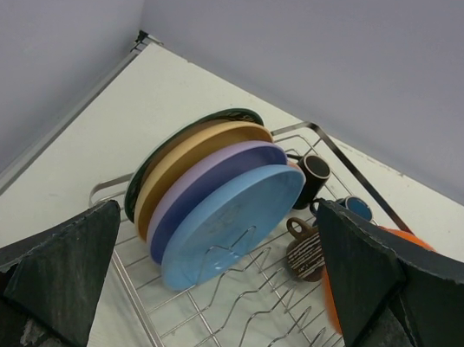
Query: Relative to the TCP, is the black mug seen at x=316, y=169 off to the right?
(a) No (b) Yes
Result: (b) Yes
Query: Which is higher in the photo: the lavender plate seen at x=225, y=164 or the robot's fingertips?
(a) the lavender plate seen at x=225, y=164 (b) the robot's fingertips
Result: (a) the lavender plate seen at x=225, y=164
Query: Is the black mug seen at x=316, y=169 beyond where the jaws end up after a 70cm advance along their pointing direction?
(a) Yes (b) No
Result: (b) No
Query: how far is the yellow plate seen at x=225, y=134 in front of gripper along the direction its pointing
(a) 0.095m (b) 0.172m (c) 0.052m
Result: (b) 0.172m
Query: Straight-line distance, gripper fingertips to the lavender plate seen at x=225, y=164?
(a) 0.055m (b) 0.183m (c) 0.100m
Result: (b) 0.183m
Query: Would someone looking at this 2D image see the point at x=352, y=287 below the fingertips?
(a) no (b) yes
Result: (b) yes
